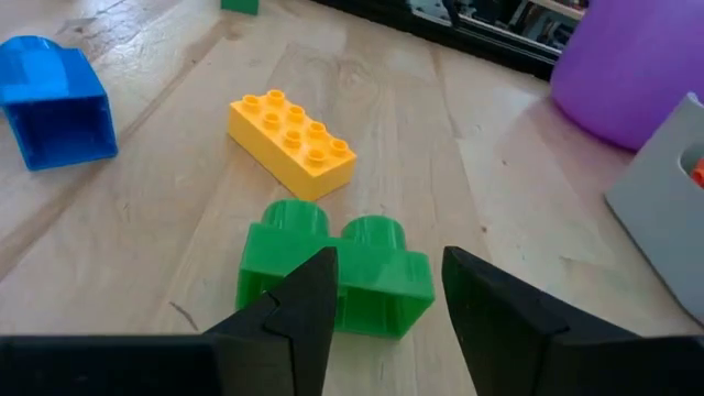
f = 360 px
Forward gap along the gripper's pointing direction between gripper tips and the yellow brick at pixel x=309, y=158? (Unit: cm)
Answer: 6.3
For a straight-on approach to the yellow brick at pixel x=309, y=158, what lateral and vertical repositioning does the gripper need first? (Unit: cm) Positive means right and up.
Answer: -3.1, 1.6
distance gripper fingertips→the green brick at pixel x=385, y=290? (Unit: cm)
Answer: 1.2
